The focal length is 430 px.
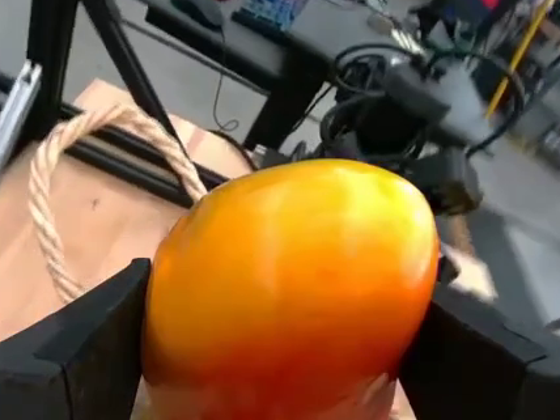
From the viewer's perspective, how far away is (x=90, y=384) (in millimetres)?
65

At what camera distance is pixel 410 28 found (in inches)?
44.73

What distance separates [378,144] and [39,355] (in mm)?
382

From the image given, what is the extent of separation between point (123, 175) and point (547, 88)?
5215 millimetres

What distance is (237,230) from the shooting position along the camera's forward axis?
78 millimetres

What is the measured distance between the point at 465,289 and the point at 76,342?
0.761 metres

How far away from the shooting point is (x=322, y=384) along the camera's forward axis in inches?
3.04

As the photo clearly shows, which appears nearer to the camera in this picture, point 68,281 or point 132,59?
point 68,281

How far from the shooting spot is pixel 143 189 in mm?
538

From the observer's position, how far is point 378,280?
0.249 ft

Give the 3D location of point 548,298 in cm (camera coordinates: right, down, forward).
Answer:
(154.0, 51.3, 264.4)

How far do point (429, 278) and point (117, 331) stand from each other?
0.059 metres

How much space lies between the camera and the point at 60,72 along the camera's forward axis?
0.449 m

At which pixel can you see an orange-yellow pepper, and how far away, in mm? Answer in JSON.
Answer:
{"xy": [291, 291], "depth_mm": 73}

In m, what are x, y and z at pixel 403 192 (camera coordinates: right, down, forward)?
(0.024, -0.003, 0.085)

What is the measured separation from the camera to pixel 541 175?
4.032m

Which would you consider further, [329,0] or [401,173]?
[329,0]

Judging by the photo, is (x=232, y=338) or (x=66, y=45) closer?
(x=232, y=338)
